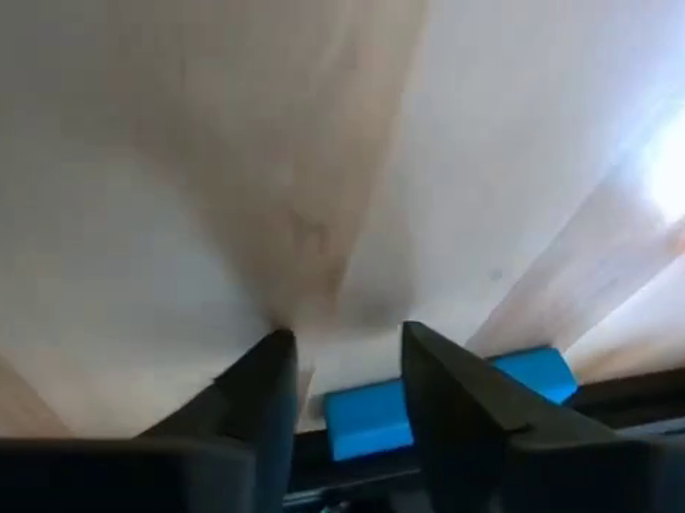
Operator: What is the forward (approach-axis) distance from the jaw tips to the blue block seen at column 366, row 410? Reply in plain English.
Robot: Along where the gripper points, the separation between its tips and the blue block seen at column 366, row 410 is 1.7 cm.
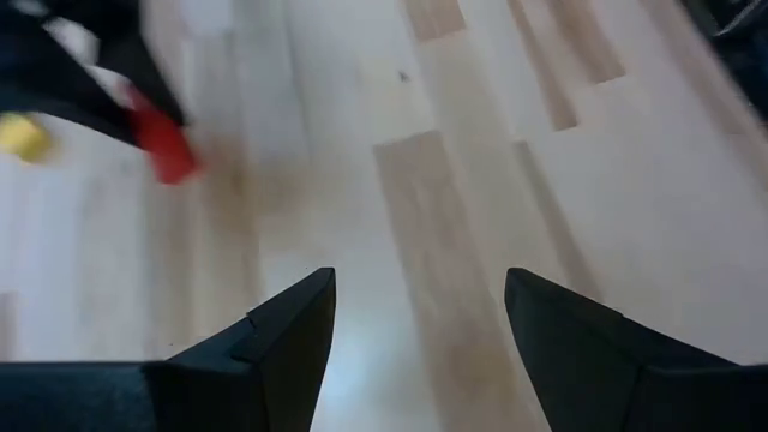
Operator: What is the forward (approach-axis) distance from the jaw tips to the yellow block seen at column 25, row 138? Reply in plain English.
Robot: Along where the gripper points, the separation between its tips and the yellow block seen at column 25, row 138 is 20.4 cm.
